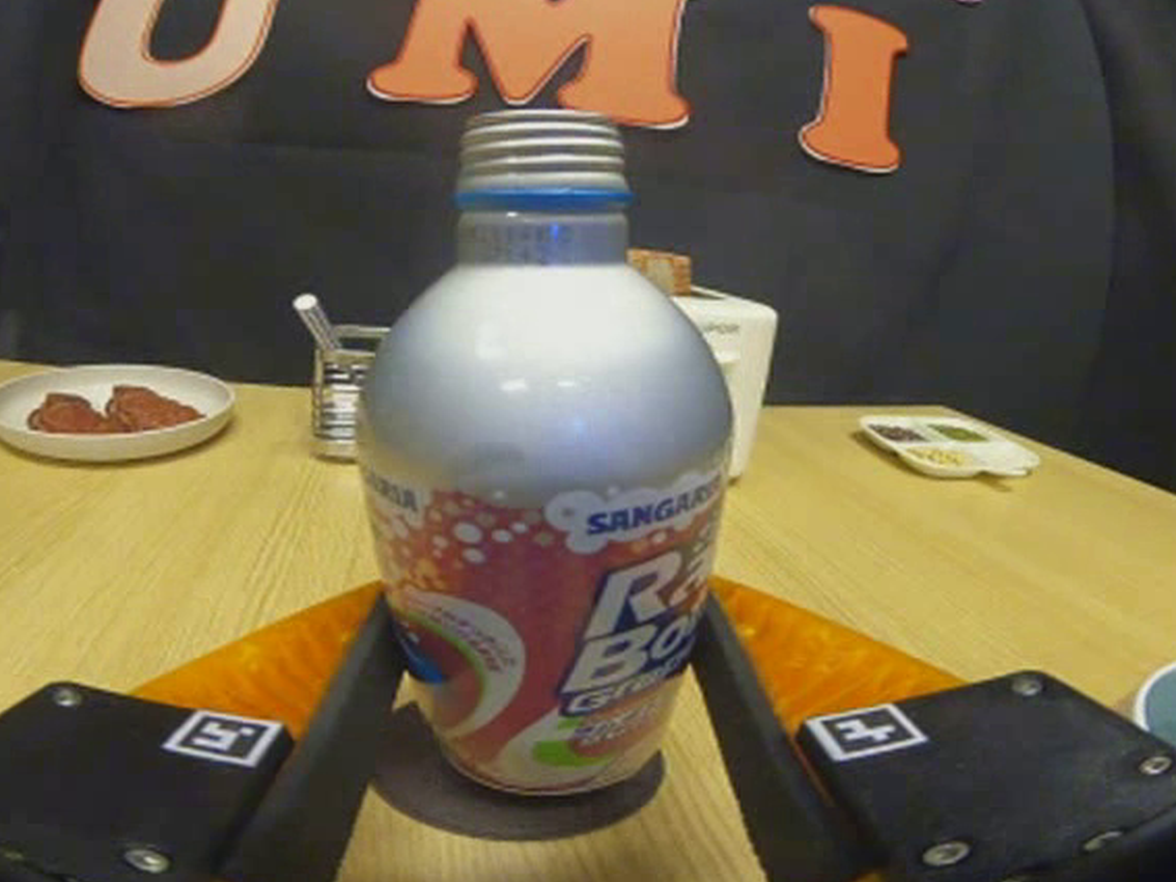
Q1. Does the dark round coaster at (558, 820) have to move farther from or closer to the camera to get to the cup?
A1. farther

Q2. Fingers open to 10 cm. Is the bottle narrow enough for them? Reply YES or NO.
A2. YES

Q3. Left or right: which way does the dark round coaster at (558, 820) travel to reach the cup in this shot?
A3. left

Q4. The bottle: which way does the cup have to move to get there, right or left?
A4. right

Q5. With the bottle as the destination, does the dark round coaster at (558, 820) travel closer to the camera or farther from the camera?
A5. closer

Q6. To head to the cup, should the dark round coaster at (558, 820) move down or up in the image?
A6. up

